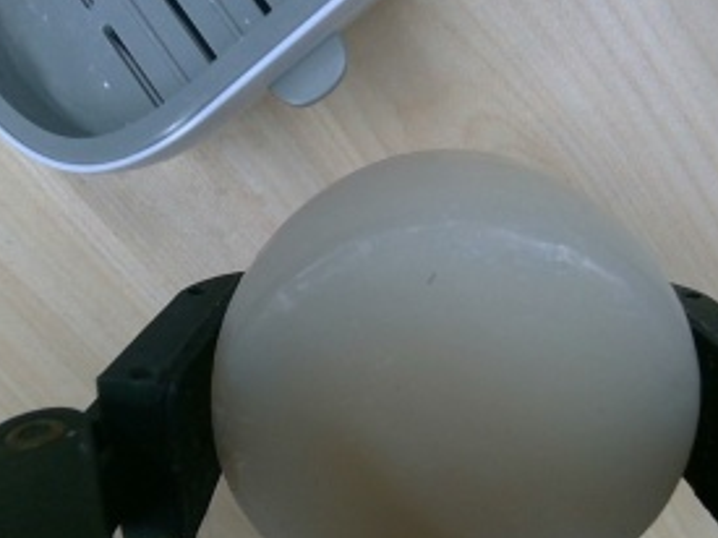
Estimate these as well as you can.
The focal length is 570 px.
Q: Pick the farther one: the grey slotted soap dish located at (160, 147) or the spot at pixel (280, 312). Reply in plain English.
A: My answer is the grey slotted soap dish located at (160, 147).
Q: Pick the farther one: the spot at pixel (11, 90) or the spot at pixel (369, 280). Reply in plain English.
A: My answer is the spot at pixel (11, 90).
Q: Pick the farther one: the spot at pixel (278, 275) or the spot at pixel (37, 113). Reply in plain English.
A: My answer is the spot at pixel (37, 113).
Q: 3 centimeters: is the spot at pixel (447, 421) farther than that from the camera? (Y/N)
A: Y
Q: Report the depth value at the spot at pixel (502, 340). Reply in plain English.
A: 6.7 centimeters from the camera.
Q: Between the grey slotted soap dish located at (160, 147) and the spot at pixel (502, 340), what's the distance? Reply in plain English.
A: Close to 8.4 centimeters.
